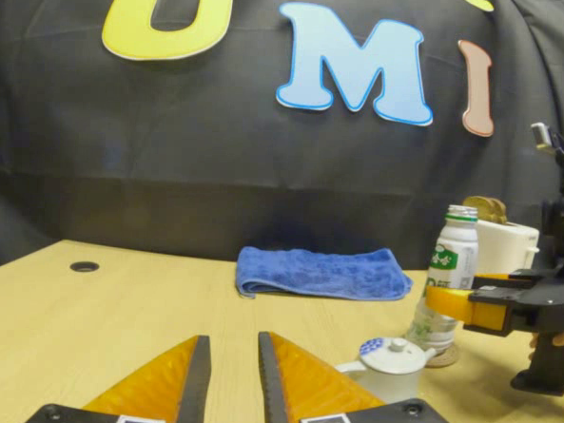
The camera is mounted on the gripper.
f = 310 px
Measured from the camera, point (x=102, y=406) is 6.5 centimetres away.
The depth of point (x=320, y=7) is 59.3 centimetres.
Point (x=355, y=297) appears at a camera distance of 52.3 centimetres.
